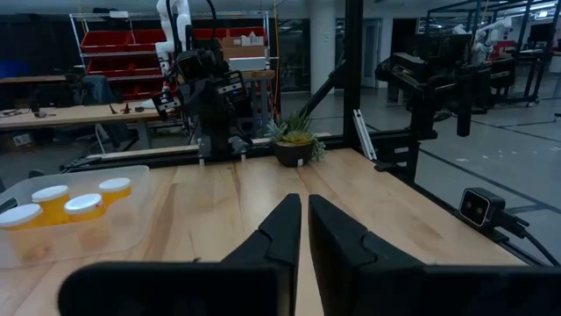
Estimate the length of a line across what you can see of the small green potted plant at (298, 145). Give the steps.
Real size ≈ 12.4 cm
Edges: (289, 116), (304, 164)
Size in pixels = √((304 − 289)² + (164 − 116)²) = 50 px
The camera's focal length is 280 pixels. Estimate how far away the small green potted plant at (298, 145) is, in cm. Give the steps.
Depth = focal length × real size ÷ size in pixels = 280 × 12.4 ÷ 50 = 69.4 cm
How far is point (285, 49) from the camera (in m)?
4.744
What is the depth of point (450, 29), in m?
4.716
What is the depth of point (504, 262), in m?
0.353
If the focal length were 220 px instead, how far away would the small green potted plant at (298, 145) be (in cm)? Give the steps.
Depth = focal length × real size ÷ size in pixels = 220 × 12.4 ÷ 50 = 54.6 cm
